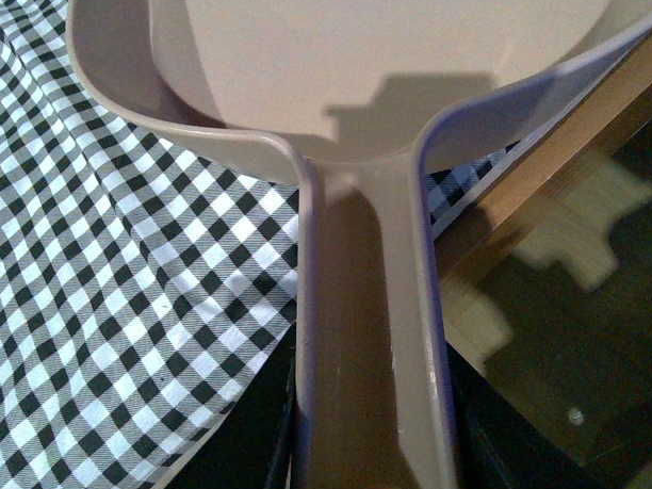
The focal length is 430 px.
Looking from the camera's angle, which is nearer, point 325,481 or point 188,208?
point 325,481

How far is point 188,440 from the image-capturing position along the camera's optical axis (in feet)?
0.691

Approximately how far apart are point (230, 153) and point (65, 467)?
200 mm

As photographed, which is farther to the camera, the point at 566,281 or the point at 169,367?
the point at 566,281

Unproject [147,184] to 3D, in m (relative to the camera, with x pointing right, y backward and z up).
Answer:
(-0.102, -0.241, 0.034)

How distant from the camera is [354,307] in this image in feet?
0.305

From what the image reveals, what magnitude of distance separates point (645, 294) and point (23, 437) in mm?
708

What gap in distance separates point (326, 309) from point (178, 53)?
164mm

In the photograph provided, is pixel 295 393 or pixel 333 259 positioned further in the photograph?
pixel 333 259

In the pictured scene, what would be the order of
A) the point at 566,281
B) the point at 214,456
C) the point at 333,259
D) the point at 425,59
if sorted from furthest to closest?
the point at 566,281 → the point at 425,59 → the point at 333,259 → the point at 214,456

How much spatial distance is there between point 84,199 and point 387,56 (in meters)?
0.197

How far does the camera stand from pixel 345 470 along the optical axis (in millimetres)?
79

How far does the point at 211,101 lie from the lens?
18.9cm

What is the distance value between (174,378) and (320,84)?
6.09 inches

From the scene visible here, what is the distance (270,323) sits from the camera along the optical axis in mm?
206

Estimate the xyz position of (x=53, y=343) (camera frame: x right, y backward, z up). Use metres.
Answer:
(-0.151, -0.233, -0.055)

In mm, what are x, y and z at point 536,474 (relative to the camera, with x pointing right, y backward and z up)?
(30, -60, -33)

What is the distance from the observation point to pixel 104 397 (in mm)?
214

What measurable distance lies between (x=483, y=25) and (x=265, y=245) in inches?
5.33

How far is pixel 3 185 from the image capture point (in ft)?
0.907

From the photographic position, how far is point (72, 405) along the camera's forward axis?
214mm

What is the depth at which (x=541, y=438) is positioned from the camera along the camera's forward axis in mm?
67

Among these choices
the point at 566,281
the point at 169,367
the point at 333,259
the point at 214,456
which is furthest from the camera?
the point at 566,281
